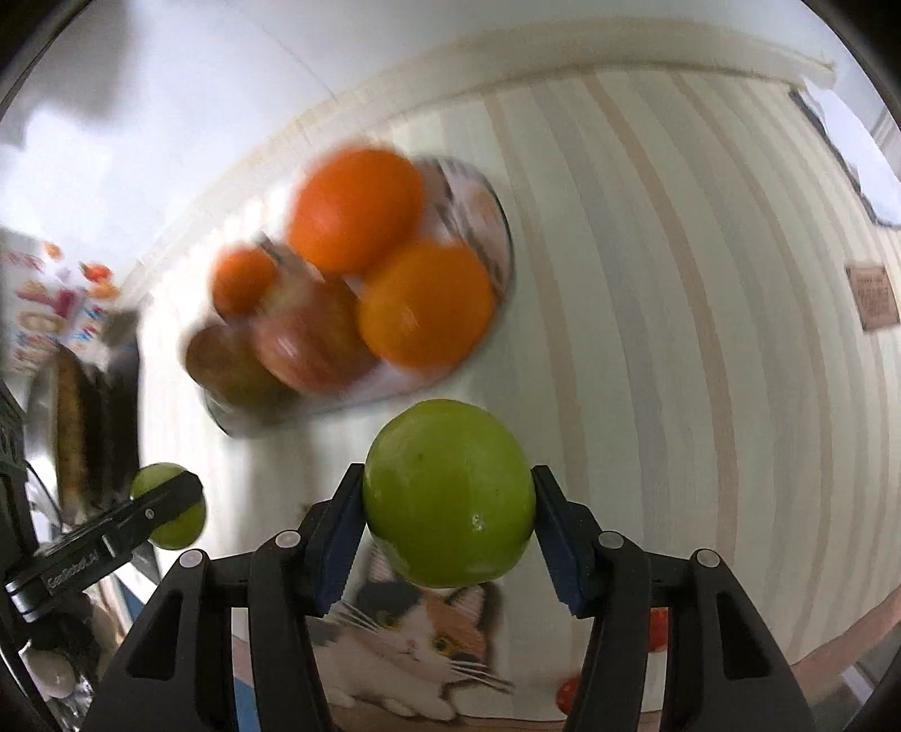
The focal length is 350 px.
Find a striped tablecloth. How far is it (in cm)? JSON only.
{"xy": [676, 315], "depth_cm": 15.4}
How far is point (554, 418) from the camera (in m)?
0.173
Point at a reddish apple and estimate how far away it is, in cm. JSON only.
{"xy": [310, 337], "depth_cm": 15.1}
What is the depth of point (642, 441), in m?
0.155
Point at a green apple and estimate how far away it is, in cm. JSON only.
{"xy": [448, 492], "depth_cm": 8.1}
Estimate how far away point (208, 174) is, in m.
0.249
